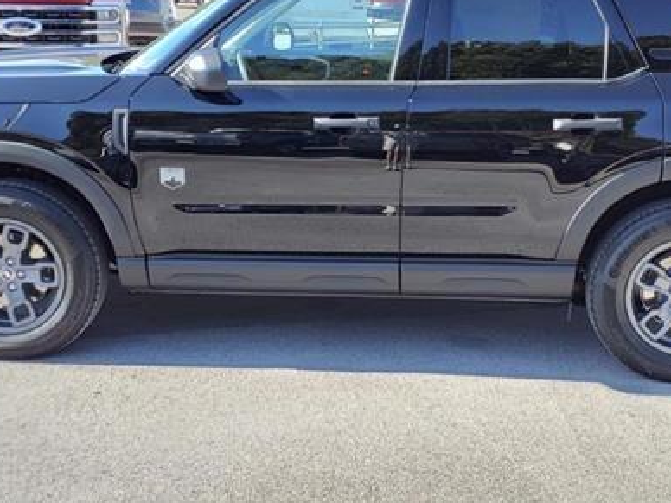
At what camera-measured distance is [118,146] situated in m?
4.57

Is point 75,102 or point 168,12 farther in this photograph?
point 168,12

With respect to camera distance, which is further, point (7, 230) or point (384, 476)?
point (7, 230)

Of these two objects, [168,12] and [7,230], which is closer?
[7,230]

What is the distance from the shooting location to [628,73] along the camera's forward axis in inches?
175

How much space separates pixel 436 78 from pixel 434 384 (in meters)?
1.36

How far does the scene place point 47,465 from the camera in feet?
12.6

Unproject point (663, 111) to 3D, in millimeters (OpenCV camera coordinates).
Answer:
(1431, -610, 4406)

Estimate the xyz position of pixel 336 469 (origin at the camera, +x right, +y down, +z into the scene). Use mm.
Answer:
(4, 804, 3847)

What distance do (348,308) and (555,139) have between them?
1632mm

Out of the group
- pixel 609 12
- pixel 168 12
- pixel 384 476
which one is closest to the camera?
pixel 384 476

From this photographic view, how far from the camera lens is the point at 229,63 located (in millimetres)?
4565

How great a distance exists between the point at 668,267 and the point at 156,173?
7.66 ft

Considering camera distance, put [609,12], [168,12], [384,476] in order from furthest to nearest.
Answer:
[168,12] → [609,12] → [384,476]

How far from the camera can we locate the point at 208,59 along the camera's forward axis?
14.4ft

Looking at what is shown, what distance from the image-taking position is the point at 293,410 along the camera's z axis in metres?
4.32

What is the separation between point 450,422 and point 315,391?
64cm

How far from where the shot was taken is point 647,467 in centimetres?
386

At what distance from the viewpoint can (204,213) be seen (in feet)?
15.1

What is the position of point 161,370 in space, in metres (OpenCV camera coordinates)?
(-0.79, 0.54, 4.73)

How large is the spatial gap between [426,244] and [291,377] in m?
0.85

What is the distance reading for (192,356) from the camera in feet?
16.0

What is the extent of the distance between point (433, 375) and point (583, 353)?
2.68ft
